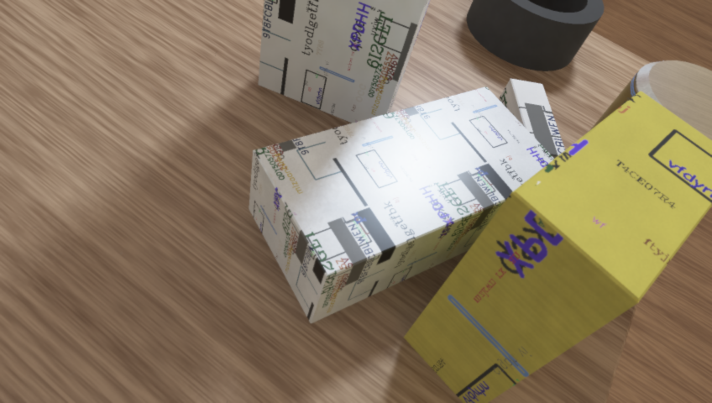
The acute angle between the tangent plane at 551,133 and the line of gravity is 90°.
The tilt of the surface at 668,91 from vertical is 90°.
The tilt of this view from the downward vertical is 39°.
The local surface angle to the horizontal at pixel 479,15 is 90°.
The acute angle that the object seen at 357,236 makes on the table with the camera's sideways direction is 31°.
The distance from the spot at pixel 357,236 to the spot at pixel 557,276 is 9.3cm.
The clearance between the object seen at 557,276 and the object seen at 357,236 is 0.7cm.
